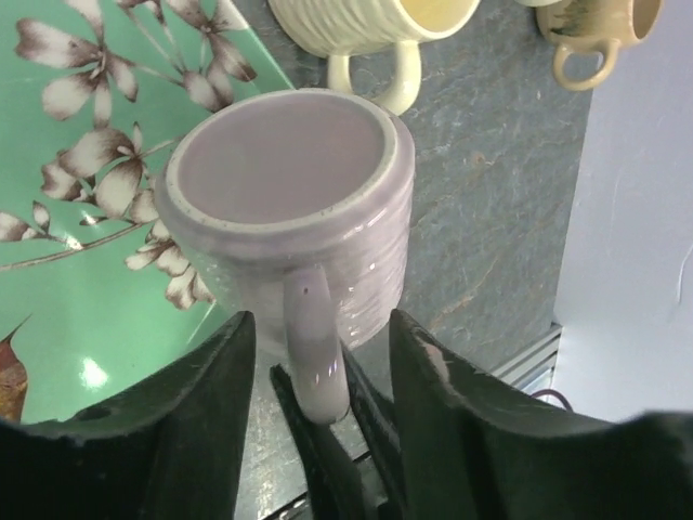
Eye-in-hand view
How far does the spot at pixel [369, 265] lie from the point of view of this shot? (Unit: centimetres) No need to be exact. Leave out the unit. -> 17
What depth would a depth sensor at the camera report for the spot at pixel [415, 286]? (Unit: centimetres) No need to be exact. Leave out the unit. -> 43
The spot at pixel [476, 142] to the spot at pixel [672, 275], how far? (Unit: centimetres) No need to be exact. Leave out the unit. -> 36
the depth at the spot at pixel [603, 380]? (Unit: centimetres) No need to be exact. Leave out the unit. -> 70
If I'm looking through this camera, how far away is the spot at pixel [4, 232]? (Unit: centimetres) No need to be exact. Leave out the unit. -> 19
What depth would a depth sensor at the camera report for the spot at pixel [476, 142]? (Unit: centimetres) No need to be exact. Leave out the unit. -> 44
Is the distance from the camera to the spot at pixel [672, 275] smaller than the distance from the camera to the spot at pixel [20, 417]? -> No
